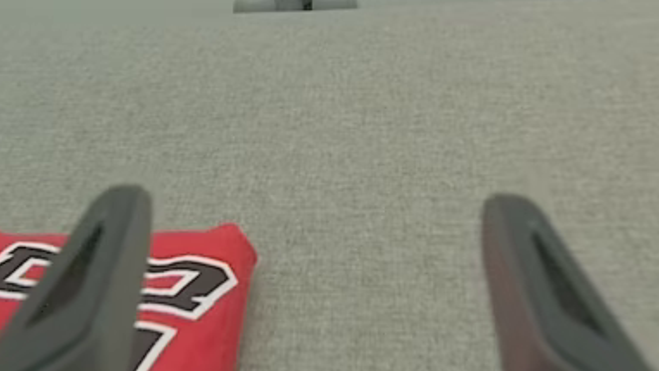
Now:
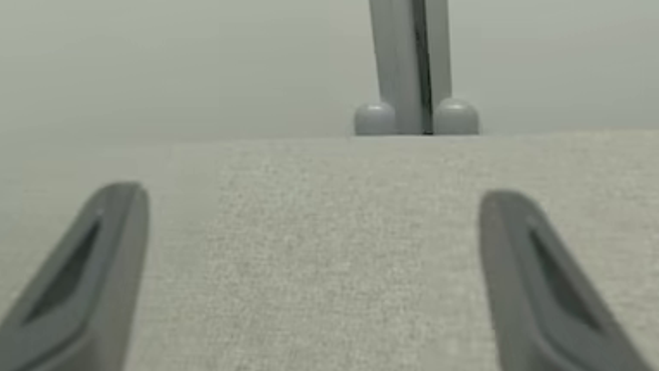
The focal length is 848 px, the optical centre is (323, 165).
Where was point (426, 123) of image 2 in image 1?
[305, 5]
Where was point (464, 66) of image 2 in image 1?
out of view
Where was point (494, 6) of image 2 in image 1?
out of view
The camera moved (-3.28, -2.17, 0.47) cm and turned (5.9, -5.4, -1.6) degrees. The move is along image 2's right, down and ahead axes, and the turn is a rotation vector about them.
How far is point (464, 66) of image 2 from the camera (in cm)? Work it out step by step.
In image 1: out of view, so can't triangulate
Depth by eye: about 71.5 cm
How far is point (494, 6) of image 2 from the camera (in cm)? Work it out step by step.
In image 1: out of view, so can't triangulate
Depth by eye: about 68.1 cm
